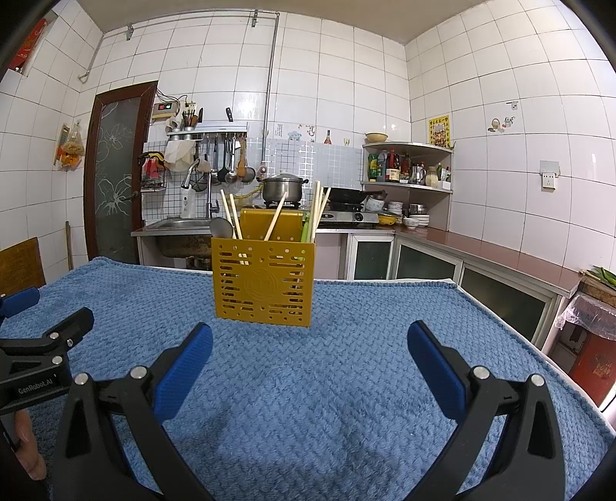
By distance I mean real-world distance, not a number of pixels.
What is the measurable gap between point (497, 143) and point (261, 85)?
1.764m

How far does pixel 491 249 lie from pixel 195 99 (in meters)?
2.201

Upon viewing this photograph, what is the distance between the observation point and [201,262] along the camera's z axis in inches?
59.07

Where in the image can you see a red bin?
(591, 347)

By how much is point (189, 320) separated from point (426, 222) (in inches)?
72.70

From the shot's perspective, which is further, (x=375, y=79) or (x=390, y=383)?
(x=375, y=79)

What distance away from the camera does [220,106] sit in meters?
1.441

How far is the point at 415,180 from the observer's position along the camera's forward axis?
1592 mm

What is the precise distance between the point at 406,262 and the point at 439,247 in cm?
30.2

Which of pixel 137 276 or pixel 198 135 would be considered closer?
pixel 137 276

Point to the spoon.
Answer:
[222, 227]

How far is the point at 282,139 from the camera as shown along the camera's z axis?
1.638 metres

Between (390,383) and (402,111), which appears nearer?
(390,383)

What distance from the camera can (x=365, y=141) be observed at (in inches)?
71.88

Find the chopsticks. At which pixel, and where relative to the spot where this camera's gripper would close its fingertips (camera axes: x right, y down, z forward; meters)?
(274, 221), offset (-0.055, -0.087, 0.247)

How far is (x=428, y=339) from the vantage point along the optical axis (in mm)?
80

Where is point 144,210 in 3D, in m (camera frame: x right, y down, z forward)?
(-1.251, -0.322, 1.474)

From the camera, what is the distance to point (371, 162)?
71.54 inches

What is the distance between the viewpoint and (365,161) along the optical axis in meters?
1.874

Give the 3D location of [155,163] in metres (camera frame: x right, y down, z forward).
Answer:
(-1.096, -0.641, 1.359)
